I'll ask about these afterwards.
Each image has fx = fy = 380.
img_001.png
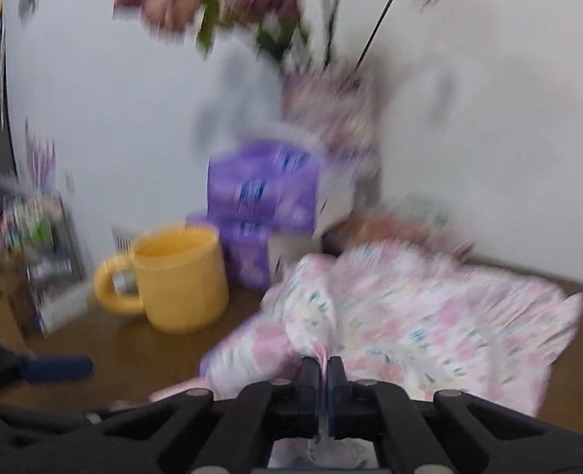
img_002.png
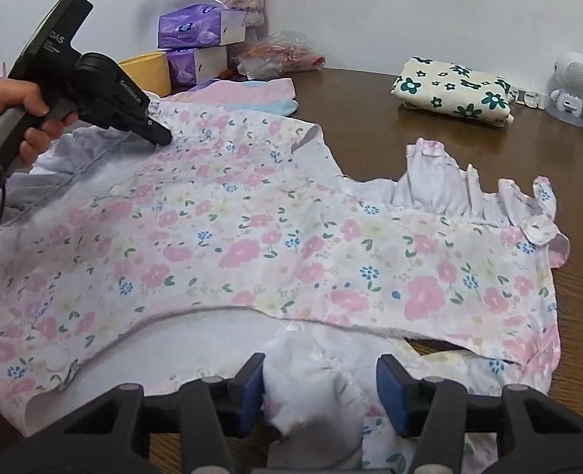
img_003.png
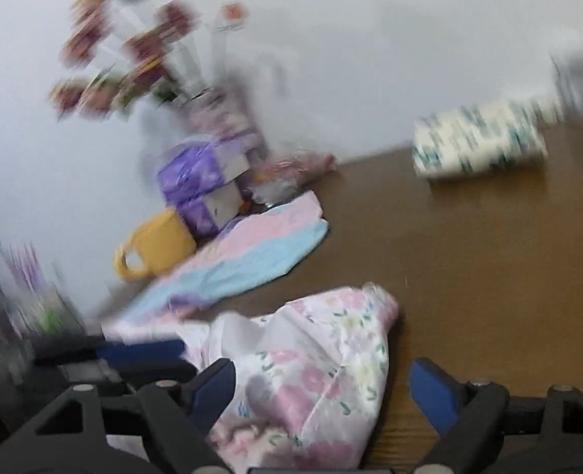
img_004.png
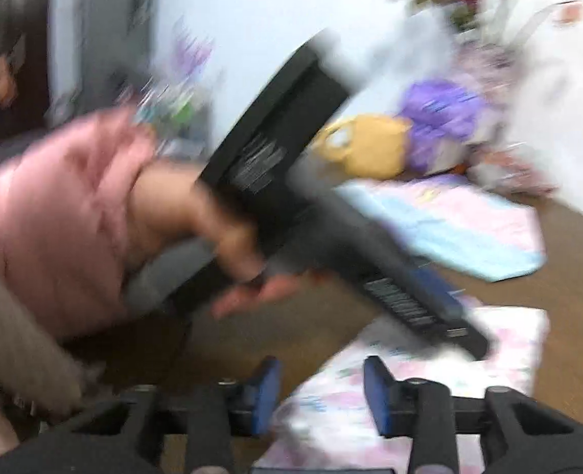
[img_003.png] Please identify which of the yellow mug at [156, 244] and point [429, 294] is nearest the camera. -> point [429, 294]
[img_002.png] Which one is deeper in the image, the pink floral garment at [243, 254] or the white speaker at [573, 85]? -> the white speaker
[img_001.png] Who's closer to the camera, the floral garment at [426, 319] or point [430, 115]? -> the floral garment at [426, 319]
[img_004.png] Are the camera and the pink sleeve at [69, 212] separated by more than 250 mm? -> no
